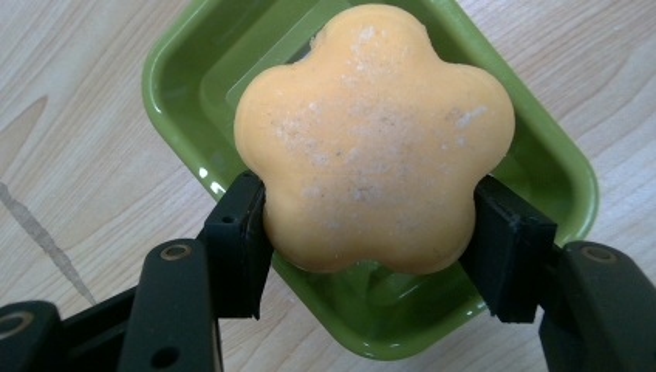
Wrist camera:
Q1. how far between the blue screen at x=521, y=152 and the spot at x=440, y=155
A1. blue screen not visible

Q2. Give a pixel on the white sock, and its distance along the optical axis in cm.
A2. not found

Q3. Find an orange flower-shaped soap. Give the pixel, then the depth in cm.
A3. x=375, y=140, 6.9 cm

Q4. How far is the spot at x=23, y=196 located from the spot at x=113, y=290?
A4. approx. 6.4 cm

